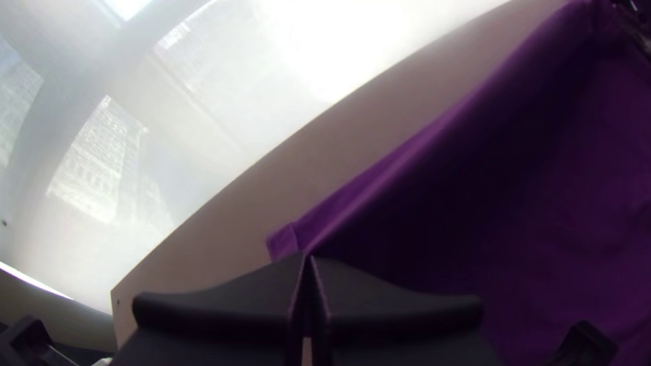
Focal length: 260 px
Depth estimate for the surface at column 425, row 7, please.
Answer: 0.312m
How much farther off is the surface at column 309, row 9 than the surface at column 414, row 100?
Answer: 0.078m
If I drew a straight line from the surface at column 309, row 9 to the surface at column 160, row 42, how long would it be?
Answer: 0.198m
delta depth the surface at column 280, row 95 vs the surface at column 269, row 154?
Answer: 0.115m
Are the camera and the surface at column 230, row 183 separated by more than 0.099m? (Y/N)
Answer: Y
